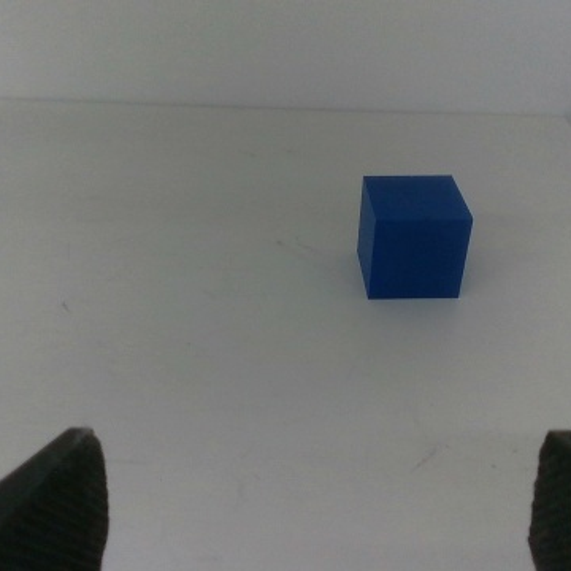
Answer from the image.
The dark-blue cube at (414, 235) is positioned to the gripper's right.
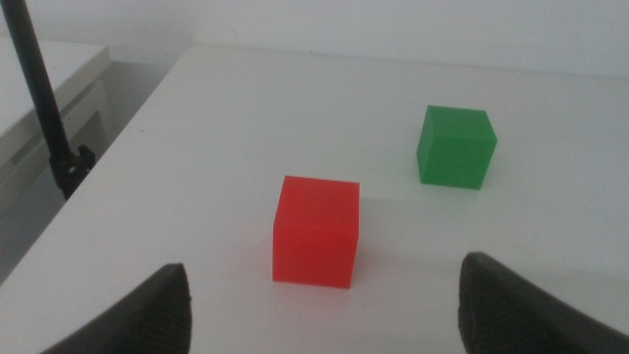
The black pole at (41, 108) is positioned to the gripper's left.
